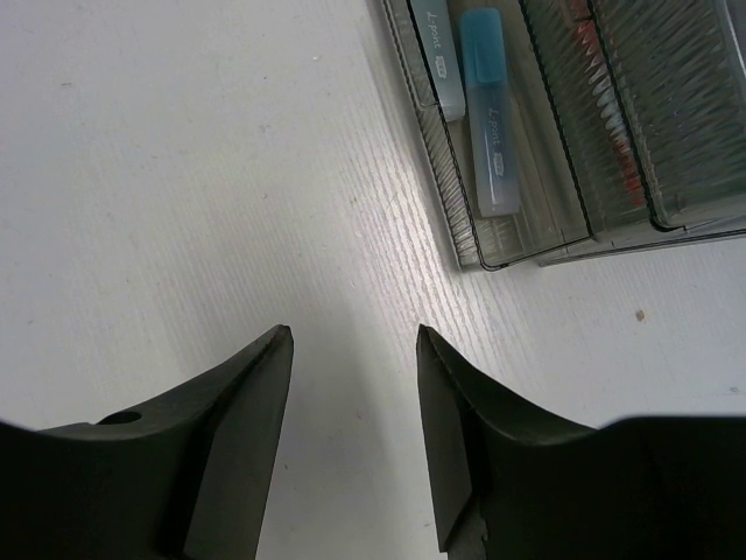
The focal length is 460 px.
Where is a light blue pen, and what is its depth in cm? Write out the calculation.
Position in the image: (483, 49)
Opposite edges: (469, 114), (509, 110)
Apparent span = √((509 - 469)² + (114 - 110)²) = 40 px
Physical span ≈ 2.3 cm
Depth = focal length × physical span / apparent span = 460 × 2.3 / 40 = 26.4 cm
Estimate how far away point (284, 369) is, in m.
0.139
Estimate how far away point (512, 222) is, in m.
0.273
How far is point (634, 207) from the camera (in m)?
0.176
